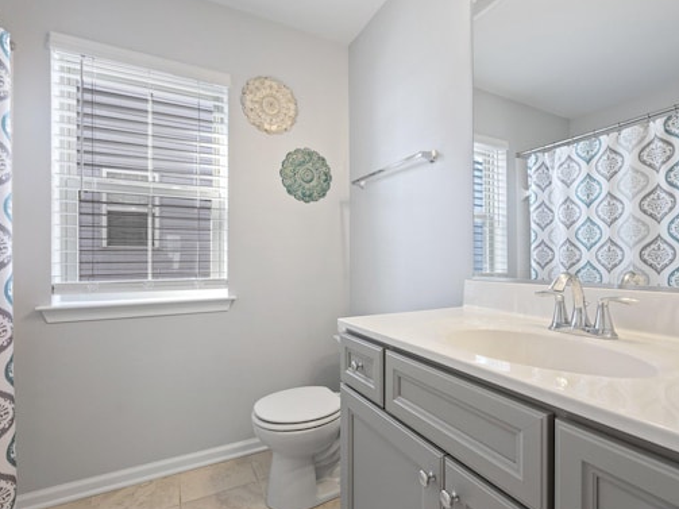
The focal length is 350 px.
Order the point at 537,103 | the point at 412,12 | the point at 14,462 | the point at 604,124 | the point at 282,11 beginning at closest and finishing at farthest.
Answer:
the point at 604,124 → the point at 537,103 → the point at 14,462 → the point at 412,12 → the point at 282,11

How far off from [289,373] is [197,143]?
55.6 inches

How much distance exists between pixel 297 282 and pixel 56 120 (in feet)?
4.57

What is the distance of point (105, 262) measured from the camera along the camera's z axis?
1805mm

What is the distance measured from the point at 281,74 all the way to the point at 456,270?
156 centimetres

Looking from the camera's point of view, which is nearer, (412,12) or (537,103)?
(537,103)

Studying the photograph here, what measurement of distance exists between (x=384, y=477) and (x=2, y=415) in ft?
4.66

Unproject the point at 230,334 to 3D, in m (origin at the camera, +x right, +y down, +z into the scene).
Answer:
(-0.60, 0.44, 2.00)

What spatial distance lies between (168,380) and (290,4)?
2112mm

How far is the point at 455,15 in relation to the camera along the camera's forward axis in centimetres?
143

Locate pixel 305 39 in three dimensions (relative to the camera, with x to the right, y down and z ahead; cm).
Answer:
(-20, -132, 219)

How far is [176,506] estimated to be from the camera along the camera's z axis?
1.60 m

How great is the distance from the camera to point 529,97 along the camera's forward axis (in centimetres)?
118

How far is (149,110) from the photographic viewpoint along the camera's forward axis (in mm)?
1888

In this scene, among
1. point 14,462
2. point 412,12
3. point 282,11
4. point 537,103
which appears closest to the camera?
point 537,103

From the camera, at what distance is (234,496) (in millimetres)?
1661

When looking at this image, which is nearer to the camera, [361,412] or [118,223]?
[361,412]

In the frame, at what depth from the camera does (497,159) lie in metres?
1.28

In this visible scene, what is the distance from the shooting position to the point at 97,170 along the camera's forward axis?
1781mm

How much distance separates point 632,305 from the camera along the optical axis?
34.1 inches

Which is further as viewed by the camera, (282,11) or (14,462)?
(282,11)

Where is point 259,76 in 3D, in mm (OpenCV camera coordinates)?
(-453, -1031, 2070)

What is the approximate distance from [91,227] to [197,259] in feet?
1.63
